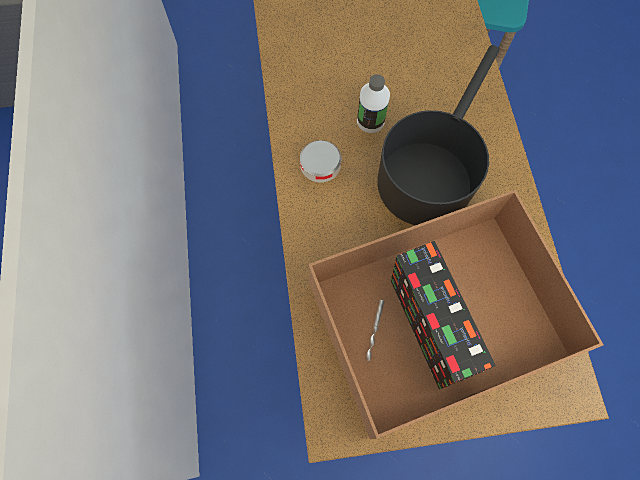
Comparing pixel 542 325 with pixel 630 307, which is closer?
pixel 542 325

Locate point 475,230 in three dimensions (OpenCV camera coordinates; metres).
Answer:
(0.310, -0.019, 1.061)

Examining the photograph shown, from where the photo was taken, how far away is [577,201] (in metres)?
1.784

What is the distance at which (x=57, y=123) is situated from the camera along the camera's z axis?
0.831m

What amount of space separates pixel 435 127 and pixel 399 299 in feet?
1.170

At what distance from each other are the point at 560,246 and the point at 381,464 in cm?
89.1

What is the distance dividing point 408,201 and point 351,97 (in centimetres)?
32.5

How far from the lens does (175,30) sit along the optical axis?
2.040 metres

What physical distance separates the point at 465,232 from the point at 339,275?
26.7 cm

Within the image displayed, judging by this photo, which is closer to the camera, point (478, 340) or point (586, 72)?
point (478, 340)

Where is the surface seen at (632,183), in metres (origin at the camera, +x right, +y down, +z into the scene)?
(1.062, -0.192, 1.808)

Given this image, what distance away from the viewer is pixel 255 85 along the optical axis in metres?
1.950

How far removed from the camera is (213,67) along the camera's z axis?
1.978 metres

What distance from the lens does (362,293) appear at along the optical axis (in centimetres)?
101.5

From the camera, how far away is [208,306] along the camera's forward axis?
1654 mm

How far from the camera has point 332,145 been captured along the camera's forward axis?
109.4cm

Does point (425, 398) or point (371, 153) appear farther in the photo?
point (371, 153)
